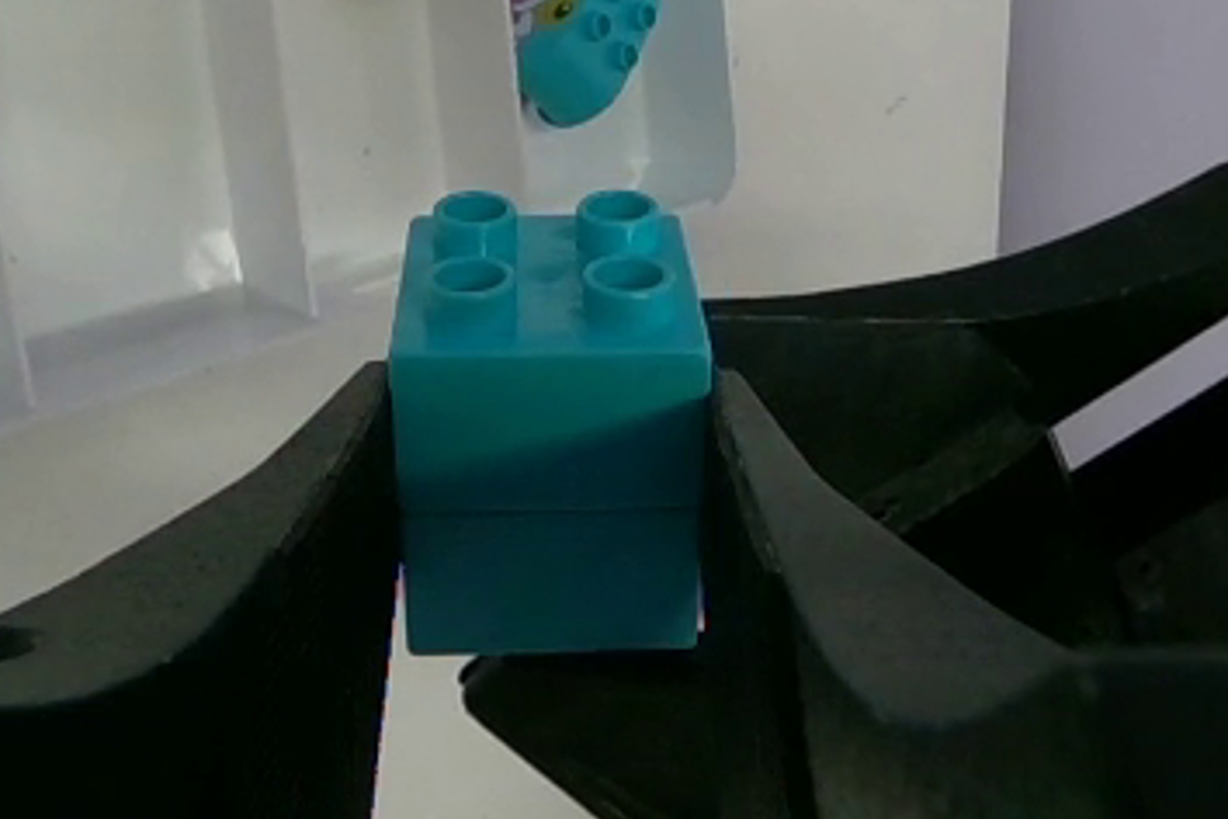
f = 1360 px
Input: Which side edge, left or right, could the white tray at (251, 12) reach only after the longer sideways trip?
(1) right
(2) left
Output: 1
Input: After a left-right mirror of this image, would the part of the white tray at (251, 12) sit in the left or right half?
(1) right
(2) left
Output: 1
